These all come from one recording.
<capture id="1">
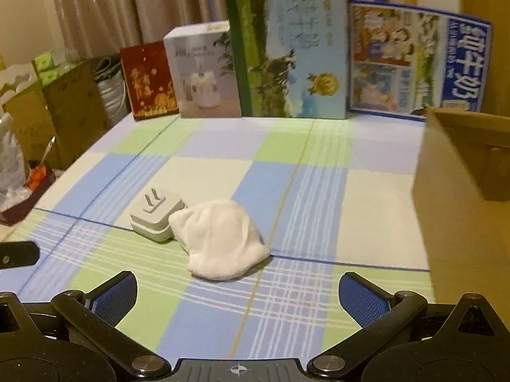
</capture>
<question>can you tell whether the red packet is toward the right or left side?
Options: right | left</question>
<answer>left</answer>
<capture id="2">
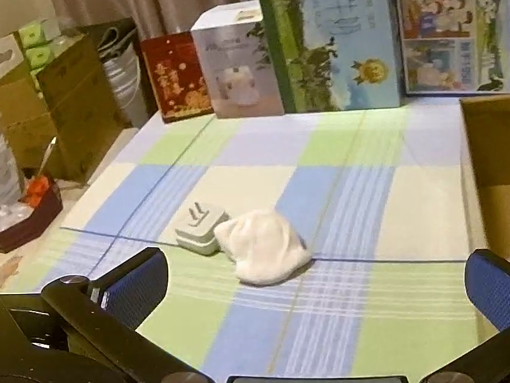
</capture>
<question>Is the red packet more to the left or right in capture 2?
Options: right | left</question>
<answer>left</answer>
